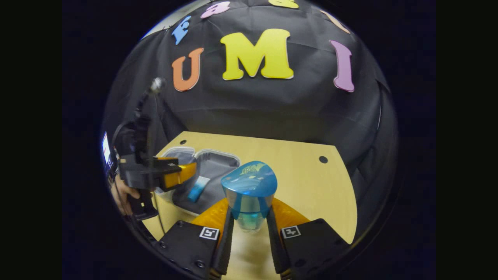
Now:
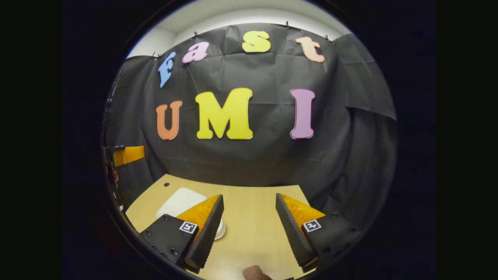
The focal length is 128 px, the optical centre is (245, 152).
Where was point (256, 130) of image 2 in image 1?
[297, 70]
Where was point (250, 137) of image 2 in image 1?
[291, 76]
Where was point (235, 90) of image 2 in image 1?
[269, 30]
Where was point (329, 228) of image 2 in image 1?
on the gripper
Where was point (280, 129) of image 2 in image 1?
[323, 73]
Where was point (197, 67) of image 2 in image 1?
[220, 16]
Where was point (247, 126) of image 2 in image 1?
[286, 64]
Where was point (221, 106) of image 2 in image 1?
[254, 44]
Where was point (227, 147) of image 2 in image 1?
[261, 88]
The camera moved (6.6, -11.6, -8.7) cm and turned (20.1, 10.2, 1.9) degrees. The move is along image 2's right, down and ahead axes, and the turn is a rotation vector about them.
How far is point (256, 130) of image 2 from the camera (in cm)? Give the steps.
In image 1: (297, 70)
Lens distortion: too large to triangulate
Depth ~ 69.5 cm
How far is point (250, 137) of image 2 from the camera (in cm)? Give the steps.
In image 1: (291, 76)
Lens distortion: too large to triangulate
Depth ~ 71.3 cm
